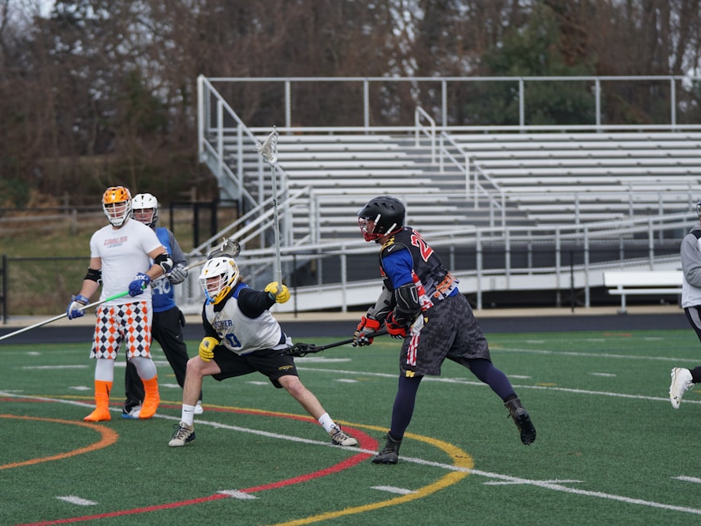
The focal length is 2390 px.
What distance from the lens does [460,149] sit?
194 ft

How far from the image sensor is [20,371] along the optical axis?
28.9 metres

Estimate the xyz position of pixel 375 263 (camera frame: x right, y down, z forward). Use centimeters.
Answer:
(53, 2, 5022)

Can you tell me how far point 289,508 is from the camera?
1268 cm

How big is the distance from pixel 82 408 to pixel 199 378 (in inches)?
179

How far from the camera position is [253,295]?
16.3 m

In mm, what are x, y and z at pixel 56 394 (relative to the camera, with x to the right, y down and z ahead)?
(-2910, 1303, 23683)

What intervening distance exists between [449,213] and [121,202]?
114ft

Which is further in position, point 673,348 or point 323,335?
point 323,335

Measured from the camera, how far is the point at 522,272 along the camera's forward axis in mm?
50487

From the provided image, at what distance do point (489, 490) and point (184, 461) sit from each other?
2878 mm

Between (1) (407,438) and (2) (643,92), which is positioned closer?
(1) (407,438)

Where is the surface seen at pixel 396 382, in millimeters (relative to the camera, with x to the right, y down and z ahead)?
(487, 1276, 25467)

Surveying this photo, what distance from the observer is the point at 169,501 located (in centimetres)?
1315

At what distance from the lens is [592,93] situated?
67912 mm

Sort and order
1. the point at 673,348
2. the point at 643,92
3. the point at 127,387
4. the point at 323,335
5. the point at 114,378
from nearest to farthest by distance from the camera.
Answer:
the point at 127,387
the point at 114,378
the point at 673,348
the point at 323,335
the point at 643,92

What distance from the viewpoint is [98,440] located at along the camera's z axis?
17.6 m

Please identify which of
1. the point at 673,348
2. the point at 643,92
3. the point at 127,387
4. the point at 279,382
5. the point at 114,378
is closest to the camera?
the point at 279,382

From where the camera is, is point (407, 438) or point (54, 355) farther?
point (54, 355)

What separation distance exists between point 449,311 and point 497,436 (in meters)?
2.50

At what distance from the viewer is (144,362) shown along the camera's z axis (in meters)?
19.6

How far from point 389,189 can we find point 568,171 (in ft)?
16.5

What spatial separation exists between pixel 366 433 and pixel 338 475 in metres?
3.49
